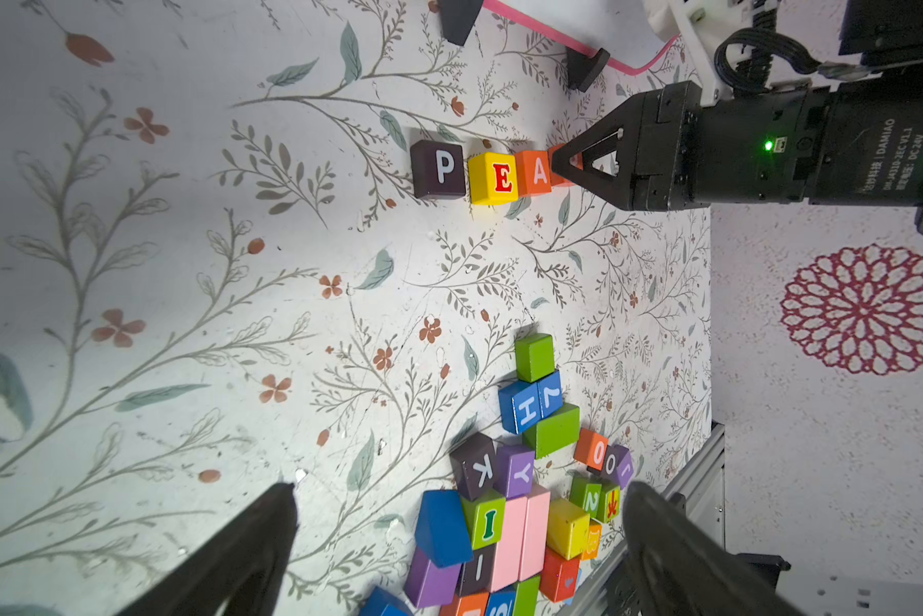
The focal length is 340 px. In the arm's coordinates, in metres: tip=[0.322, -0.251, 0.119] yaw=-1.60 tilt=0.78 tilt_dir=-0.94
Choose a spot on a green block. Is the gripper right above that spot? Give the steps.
Green block: at (555, 432)
Spot straight below the gripper: (339, 397)
Offset right in the picture: about 0.173 m
Offset up in the picture: about -0.057 m
Picture right, in the arm's axes = (cos(yaw), sin(yaw)) = (cos(-1.60), sin(-1.60)) = (-0.029, -1.000)
Picture up, in the arm's axes = (-sin(yaw), cos(yaw)) = (1.000, -0.029)
Move = offset right * picture right + offset up * picture up = 0.173 * (-0.029, -1.000) + (-0.057) * (1.000, -0.029) = (-0.062, -0.171) m
Target = tip + move = (0.322, -0.251) + (-0.062, -0.171) = (0.260, -0.422) m
Length of the move = sqrt((-0.062)^2 + (-0.171)^2) = 0.182 m
Lined up (within 0.02 m)? 0.182 >= 0.02, so no
